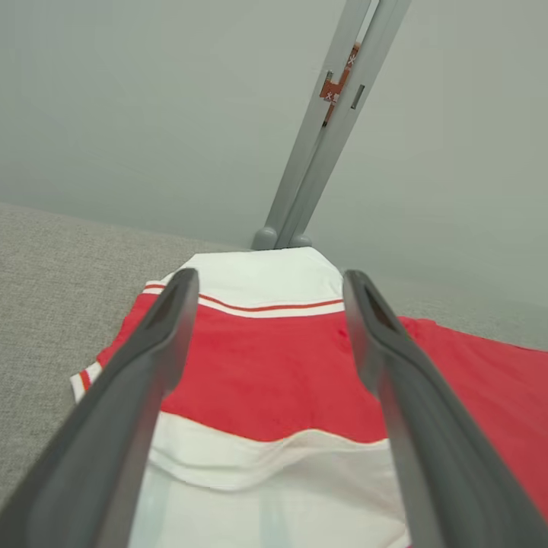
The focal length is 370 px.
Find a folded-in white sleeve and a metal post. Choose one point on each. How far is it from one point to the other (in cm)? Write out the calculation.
Folded-in white sleeve: at (259, 471), depth ≈ 17.1 cm
Metal post: at (325, 147), depth ≈ 58.0 cm
Difference in the image plane ≈ 29.7 cm
Depth difference = 58.0 - 17.1 = 40.9 cm
Straight-line distance = √(difference in the image plane² + depth difference²) = √(29.7² + 40.9²) = 50.5 cm
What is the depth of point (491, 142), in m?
0.60
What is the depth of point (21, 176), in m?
0.55
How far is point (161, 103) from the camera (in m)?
0.52
